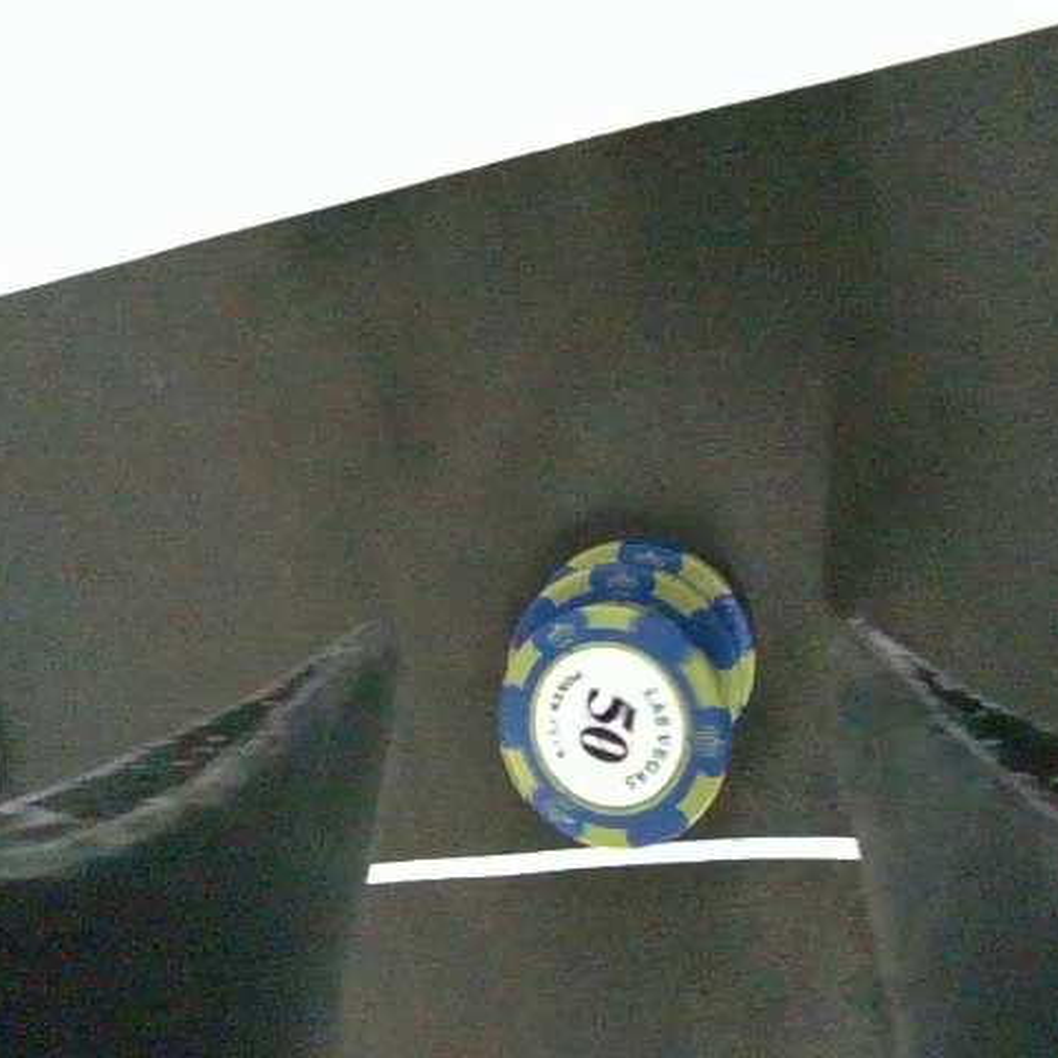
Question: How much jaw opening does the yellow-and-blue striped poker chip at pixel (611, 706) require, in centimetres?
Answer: 3.8

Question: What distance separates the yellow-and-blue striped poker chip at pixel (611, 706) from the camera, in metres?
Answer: 0.152

